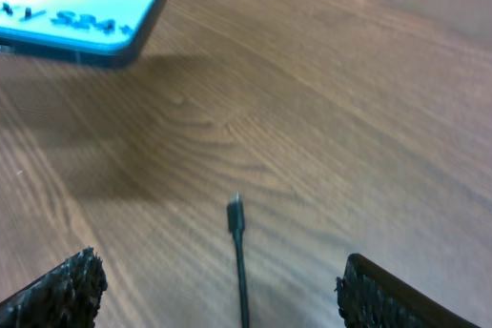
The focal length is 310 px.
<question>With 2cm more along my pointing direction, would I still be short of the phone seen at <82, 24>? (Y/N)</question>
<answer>Y</answer>
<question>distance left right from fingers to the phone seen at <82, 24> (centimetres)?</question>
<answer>It's 4.5cm left.</answer>
